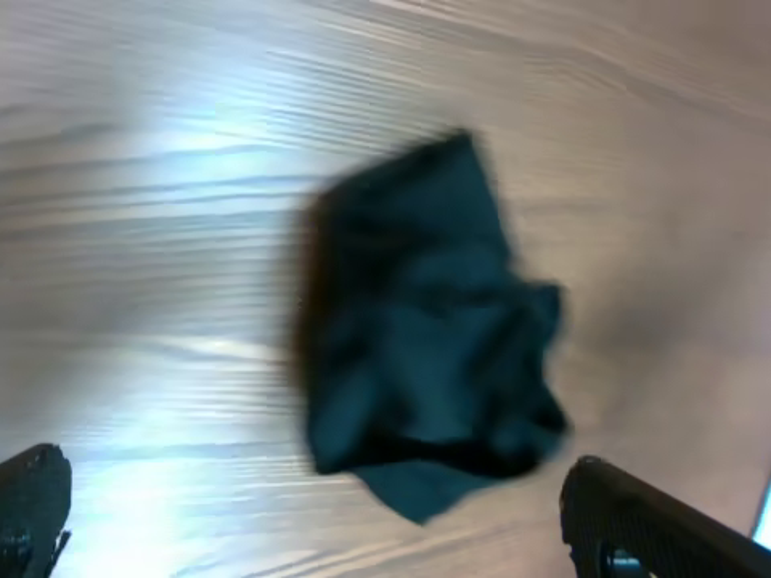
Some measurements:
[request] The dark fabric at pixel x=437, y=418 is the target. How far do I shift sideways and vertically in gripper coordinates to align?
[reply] Move 6.4 centimetres to the right and 11.7 centimetres down.
